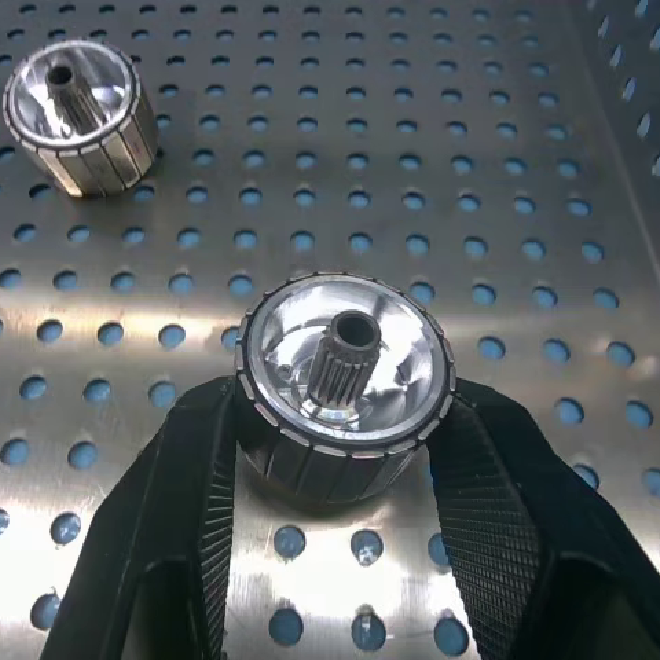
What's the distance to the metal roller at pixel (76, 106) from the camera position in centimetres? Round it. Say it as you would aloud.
Fourteen centimetres
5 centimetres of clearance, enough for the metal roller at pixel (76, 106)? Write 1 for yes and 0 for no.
1
